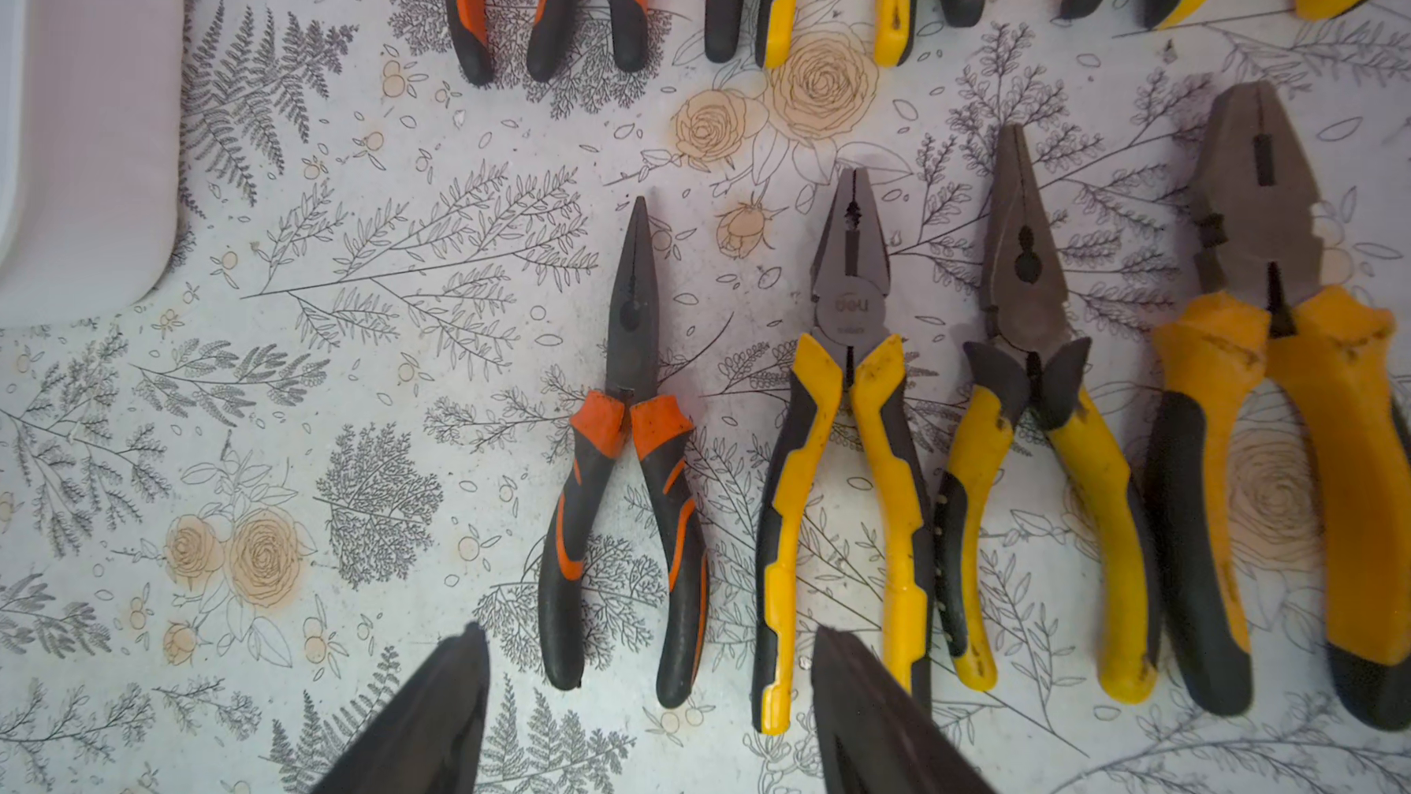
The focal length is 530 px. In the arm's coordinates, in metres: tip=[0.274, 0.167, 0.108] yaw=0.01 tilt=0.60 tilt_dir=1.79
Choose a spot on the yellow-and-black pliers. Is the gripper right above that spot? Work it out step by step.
Yellow-and-black pliers: at (893, 476)
Where the gripper would land: (679, 567)
Offset right in the picture ≈ 0.067 m
Offset up in the picture ≈ 0.028 m
Picture right, in the arm's axes = (cos(yaw), sin(yaw)) = (cos(0.01), sin(0.01)) = (1.000, 0.010)
Picture up, in the arm's axes = (-sin(yaw), cos(yaw)) = (-0.010, 1.000)
Move = offset right × picture right + offset up × picture up = 0.067 × (1.000, 0.010) + 0.028 × (-0.010, 1.000) = (0.067, 0.029) m
New position = tip + move = (0.274, 0.167) + (0.067, 0.029) = (0.341, 0.196) m
Distance to move = √(0.067² + 0.029²) = 0.073 m
Lined up (within 0.02 m)? 0.073 ≥ 0.02, so no
